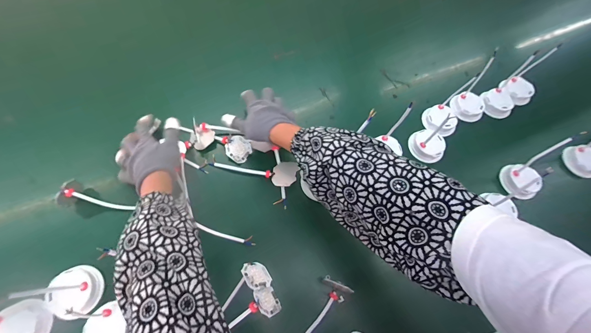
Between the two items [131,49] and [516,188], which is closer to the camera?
[516,188]

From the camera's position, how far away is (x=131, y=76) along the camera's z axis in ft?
2.182

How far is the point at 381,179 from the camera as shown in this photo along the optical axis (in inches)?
11.79

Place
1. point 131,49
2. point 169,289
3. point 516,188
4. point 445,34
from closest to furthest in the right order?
point 169,289 < point 516,188 < point 131,49 < point 445,34

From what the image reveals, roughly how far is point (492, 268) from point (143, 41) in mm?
739

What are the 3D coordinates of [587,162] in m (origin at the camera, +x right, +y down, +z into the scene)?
(0.602, -0.008, 0.570)

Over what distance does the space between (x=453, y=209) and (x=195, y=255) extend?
0.268 m

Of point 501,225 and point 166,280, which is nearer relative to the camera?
point 501,225

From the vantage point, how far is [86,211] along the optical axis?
485 mm

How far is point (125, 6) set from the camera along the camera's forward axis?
1.910 ft

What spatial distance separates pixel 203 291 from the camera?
271 mm

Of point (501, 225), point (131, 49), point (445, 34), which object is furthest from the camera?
point (445, 34)

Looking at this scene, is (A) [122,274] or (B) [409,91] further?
(B) [409,91]

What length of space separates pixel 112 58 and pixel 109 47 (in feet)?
0.080

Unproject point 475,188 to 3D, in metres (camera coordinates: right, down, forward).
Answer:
(0.384, 0.046, 0.589)

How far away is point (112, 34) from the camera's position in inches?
24.06

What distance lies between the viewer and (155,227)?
304 millimetres

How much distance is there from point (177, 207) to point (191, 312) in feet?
0.453

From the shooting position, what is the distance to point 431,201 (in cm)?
27.6

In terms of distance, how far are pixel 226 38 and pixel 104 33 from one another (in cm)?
26.5

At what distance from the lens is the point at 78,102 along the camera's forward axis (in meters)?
0.684

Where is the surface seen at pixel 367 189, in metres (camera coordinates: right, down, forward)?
(0.078, 0.025, 0.302)

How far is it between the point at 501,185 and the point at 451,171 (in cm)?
9.4
